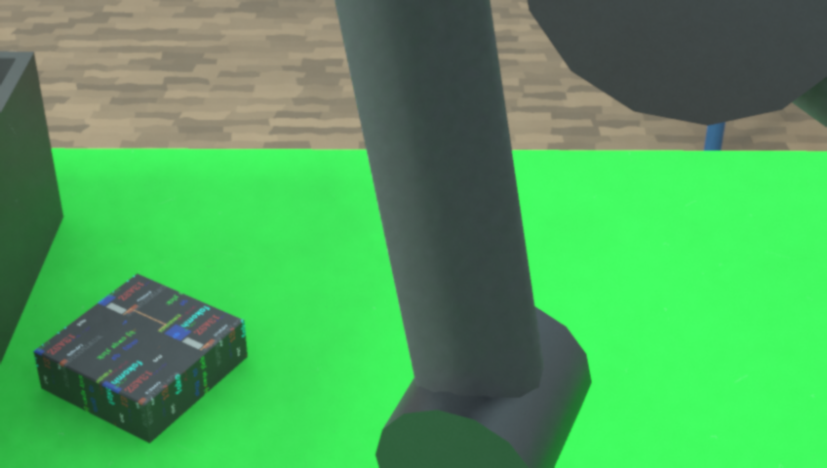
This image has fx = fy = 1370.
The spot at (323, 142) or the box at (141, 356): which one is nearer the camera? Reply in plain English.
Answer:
Should be the box at (141, 356).
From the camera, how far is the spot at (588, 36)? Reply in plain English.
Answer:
It's 23.3 centimeters away.
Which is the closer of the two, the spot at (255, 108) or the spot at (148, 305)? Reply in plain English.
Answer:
The spot at (148, 305) is closer to the camera.
